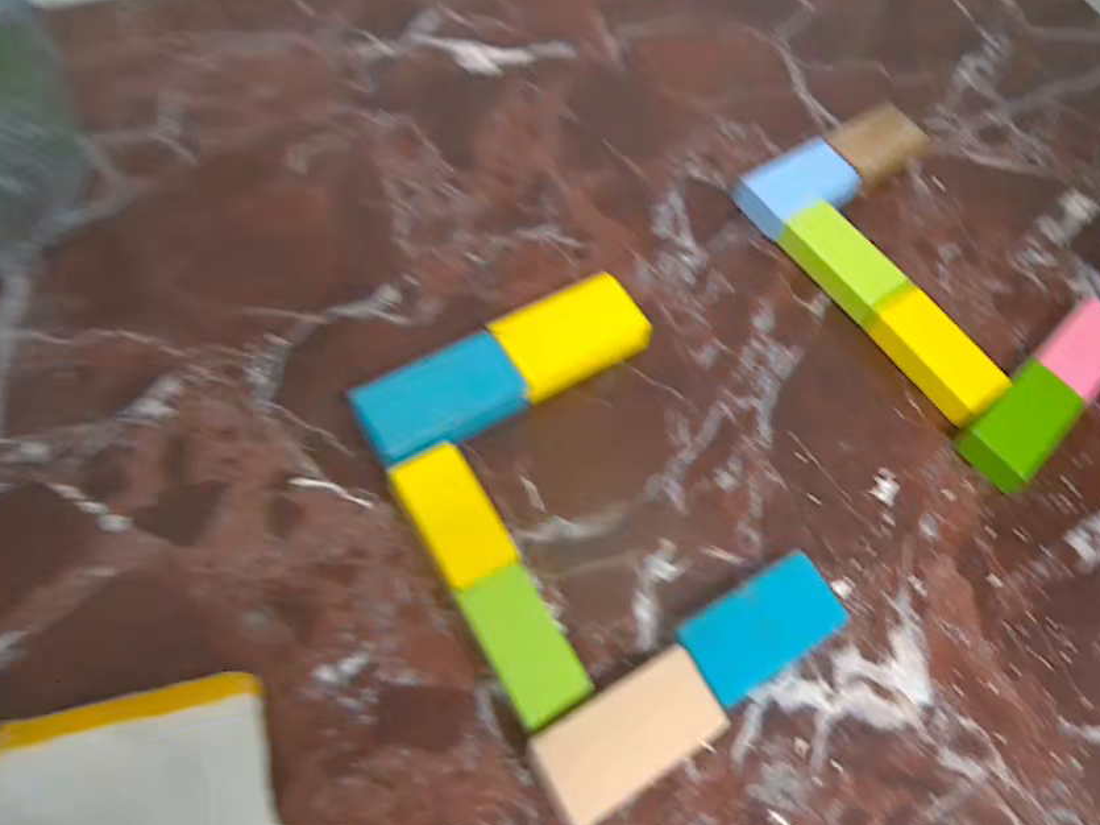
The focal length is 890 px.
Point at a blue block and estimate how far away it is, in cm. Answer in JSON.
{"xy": [783, 609], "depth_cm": 32.0}
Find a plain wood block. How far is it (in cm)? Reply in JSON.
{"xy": [651, 718], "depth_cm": 29.0}
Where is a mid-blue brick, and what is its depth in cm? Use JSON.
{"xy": [809, 175], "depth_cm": 45.0}
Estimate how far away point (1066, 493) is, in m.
0.395
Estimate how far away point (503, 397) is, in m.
0.343
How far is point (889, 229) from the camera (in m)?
0.463
